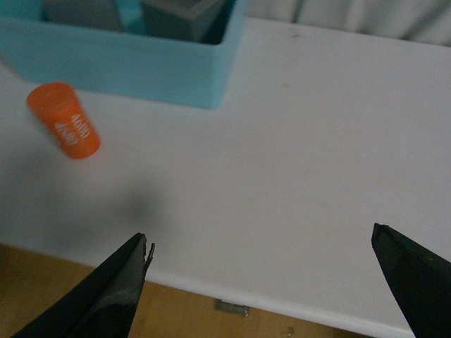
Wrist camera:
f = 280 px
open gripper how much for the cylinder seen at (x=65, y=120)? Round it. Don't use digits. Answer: Four centimetres
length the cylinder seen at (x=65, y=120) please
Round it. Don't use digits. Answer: Nine centimetres
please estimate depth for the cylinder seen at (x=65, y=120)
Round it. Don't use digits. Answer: Twenty-nine centimetres
